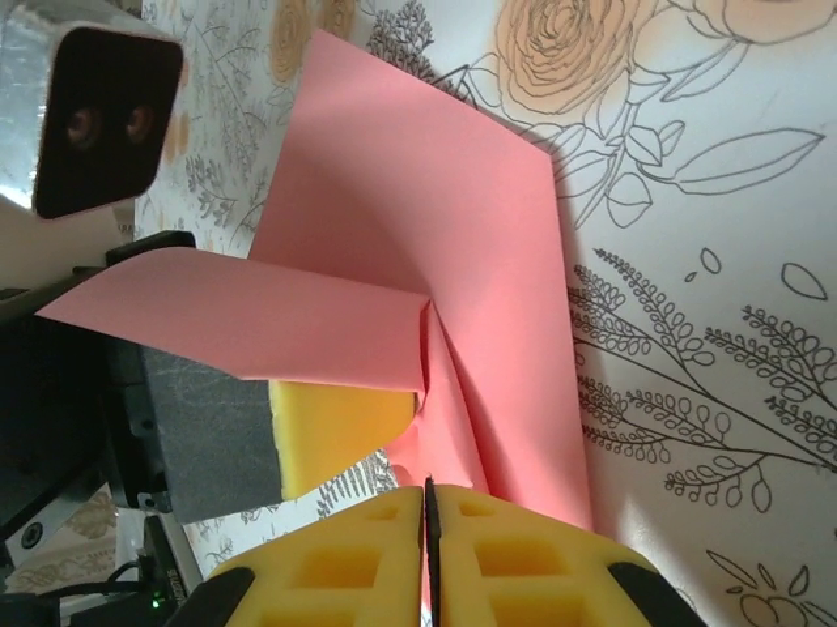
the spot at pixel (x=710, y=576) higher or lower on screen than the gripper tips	lower
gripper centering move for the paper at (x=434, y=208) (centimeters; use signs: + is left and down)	(-0.3, -4.0)
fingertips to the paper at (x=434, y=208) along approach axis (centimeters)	6.5
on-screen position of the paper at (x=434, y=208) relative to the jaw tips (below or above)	above
